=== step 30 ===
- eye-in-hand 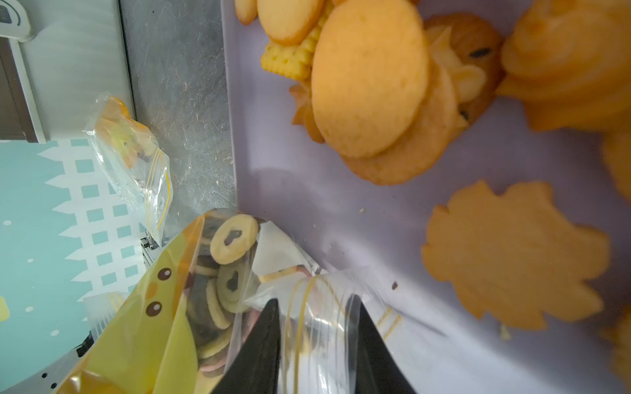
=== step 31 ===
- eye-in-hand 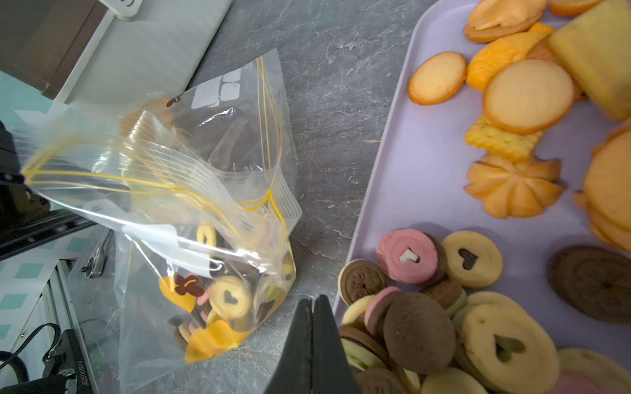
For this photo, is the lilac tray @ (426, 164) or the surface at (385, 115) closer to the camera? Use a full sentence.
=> Of the surface at (385, 115) and the lilac tray @ (426, 164), the one nearer the lens is the lilac tray @ (426, 164).
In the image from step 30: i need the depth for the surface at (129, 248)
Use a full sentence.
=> The surface at (129, 248) lies at roughly 65.2 centimeters from the camera.
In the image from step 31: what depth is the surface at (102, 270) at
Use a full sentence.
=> The surface at (102, 270) appears at a camera distance of 37.2 centimeters.
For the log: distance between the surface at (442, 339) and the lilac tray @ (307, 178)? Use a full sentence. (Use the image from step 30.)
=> The distance separating the surface at (442, 339) and the lilac tray @ (307, 178) is roughly 10.1 centimeters.
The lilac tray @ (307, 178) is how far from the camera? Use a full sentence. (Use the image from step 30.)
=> The z-distance from the camera to the lilac tray @ (307, 178) is 14.0 centimeters.
